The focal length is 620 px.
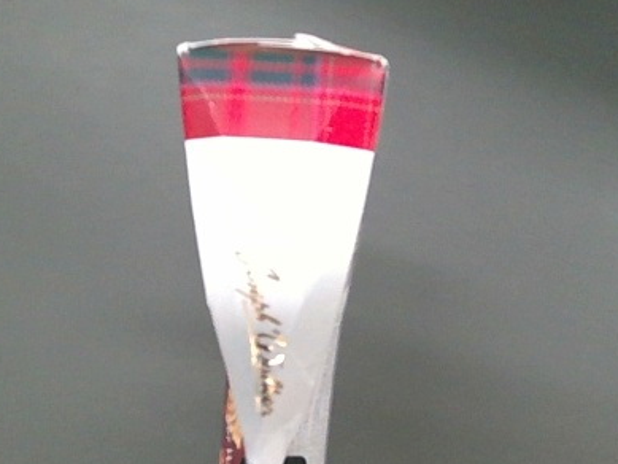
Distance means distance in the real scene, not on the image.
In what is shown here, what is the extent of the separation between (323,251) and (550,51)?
49.8cm

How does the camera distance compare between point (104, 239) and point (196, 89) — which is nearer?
point (196, 89)

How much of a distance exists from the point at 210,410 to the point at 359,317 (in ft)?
0.549

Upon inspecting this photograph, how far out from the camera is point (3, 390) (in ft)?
1.839

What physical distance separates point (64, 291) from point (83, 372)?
0.255ft

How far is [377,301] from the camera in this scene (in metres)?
0.570

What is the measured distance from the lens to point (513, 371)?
58.3cm

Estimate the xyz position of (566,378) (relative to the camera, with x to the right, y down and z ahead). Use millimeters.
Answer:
(251, 143, 587)

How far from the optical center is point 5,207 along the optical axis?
0.544m

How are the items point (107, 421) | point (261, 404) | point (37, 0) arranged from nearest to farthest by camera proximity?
point (261, 404), point (37, 0), point (107, 421)

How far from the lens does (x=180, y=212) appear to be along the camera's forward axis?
55.2 centimetres

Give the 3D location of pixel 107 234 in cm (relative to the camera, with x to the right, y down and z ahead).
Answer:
(-18.0, 0.3, 55.1)

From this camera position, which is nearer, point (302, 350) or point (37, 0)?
point (302, 350)

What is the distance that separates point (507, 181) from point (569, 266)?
101mm

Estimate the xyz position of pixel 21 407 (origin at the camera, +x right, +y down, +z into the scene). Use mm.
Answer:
(-269, 164, 563)

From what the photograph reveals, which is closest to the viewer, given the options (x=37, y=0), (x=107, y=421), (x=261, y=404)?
(x=261, y=404)

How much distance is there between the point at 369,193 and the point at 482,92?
5.20 inches

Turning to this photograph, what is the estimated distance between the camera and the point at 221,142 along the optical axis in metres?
0.134

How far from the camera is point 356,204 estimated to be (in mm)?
135

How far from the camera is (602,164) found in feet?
1.862

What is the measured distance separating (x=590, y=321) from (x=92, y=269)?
468 mm

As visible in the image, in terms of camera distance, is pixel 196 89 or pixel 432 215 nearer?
pixel 196 89

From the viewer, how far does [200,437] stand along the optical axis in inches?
22.63
